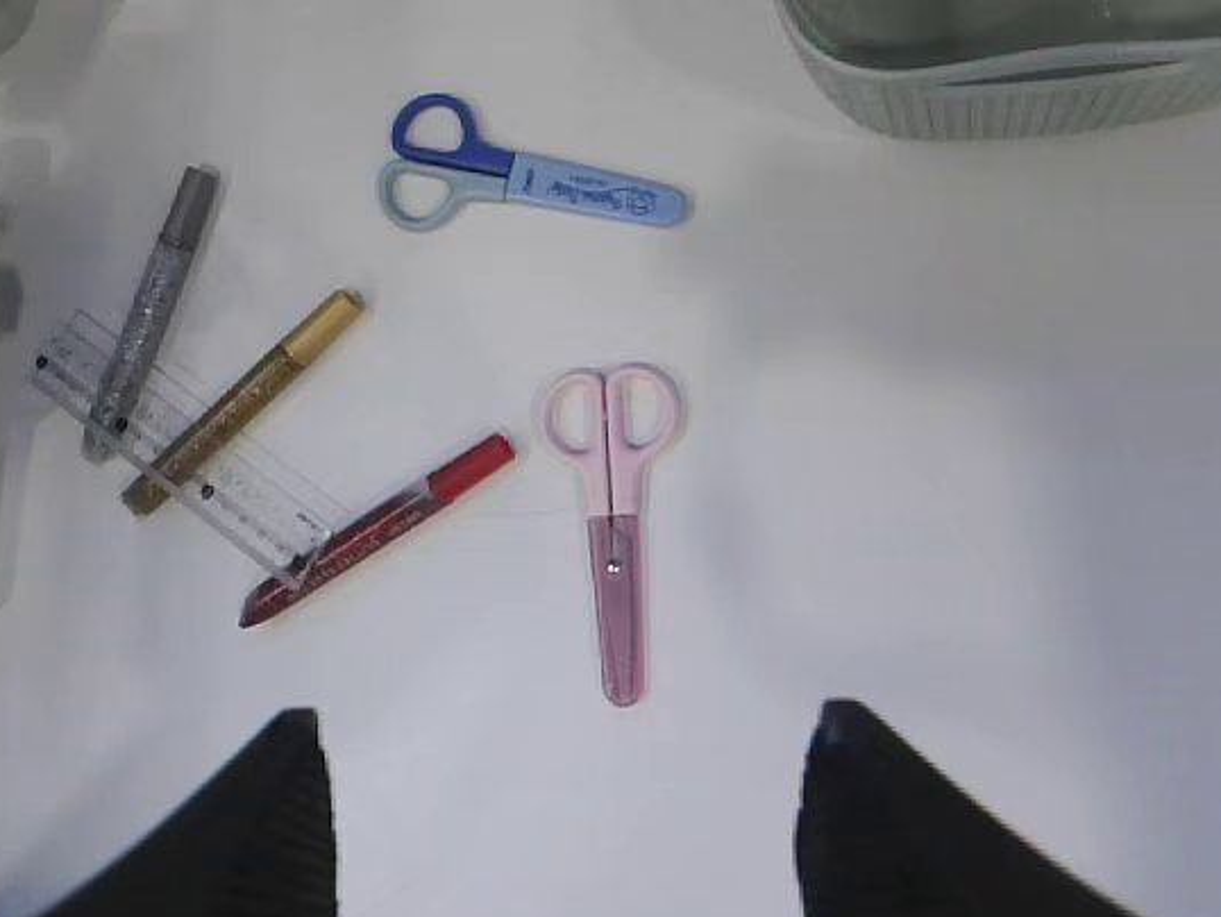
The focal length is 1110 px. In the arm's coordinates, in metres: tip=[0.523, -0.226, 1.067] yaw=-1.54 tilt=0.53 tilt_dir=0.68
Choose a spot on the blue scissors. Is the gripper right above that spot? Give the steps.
Blue scissors: at (482, 171)
Going straight down, the gripper lands at: (811, 563)
Offset right in the image: about -0.126 m
Offset up in the image: about 0.148 m
Image right, in the arm's axes = (cos(yaw), sin(yaw)) = (cos(-1.54), sin(-1.54)) = (0.031, -1.000)
Image up, in the arm's axes = (-sin(yaw), cos(yaw)) = (1.000, 0.031)
Move = offset right * image right + offset up * image up = -0.126 * (0.031, -1.000) + 0.148 * (1.000, 0.031) = (0.144, 0.131) m
Target = tip + move = (0.523, -0.226) + (0.144, 0.131) = (0.667, -0.095) m
Distance to move = sqrt(0.144^2 + 0.131^2) = 0.195 m
Lined up (within 0.02 m)? 0.195 >= 0.02, so no
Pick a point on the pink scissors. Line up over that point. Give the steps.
Pink scissors: at (613, 455)
Going straight down, the gripper lands at: (811, 563)
Offset right in the image: about -0.071 m
Offset up in the image: about 0.038 m
Image right, in the arm's axes = (cos(yaw), sin(yaw)) = (cos(-1.54), sin(-1.54)) = (0.031, -1.000)
Image up, in the arm's axes = (-sin(yaw), cos(yaw)) = (1.000, 0.031)
Move = offset right * image right + offset up * image up = -0.071 * (0.031, -1.000) + 0.038 * (1.000, 0.031) = (0.036, 0.072) m
Target = tip + move = (0.523, -0.226) + (0.036, 0.072) = (0.559, -0.154) m
Distance to move = sqrt(0.036^2 + 0.072^2) = 0.080 m
Lined up before the move (within 0.02 m)? 0.080 >= 0.02, so no
